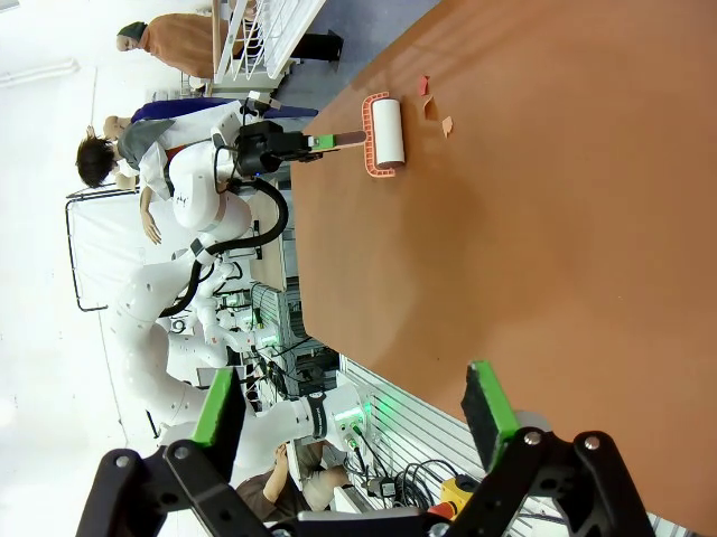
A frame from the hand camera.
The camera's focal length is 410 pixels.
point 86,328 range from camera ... 295.2 centimetres
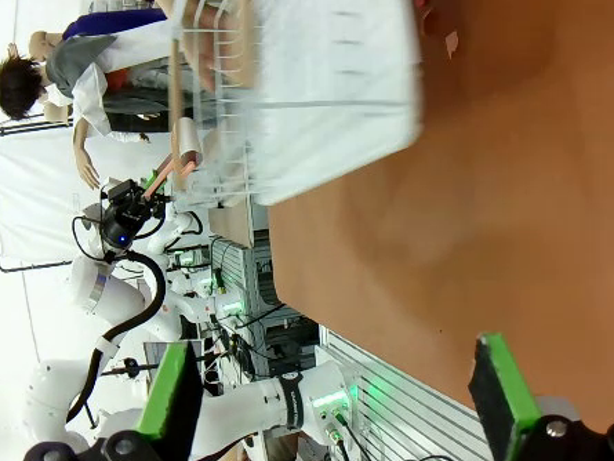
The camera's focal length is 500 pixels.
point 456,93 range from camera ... 51.0 centimetres
